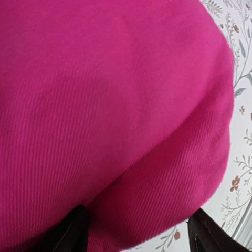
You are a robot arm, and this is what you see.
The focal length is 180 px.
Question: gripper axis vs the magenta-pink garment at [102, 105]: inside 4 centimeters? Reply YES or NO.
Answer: NO

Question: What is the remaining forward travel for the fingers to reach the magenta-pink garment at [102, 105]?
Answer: About 2.1 centimeters

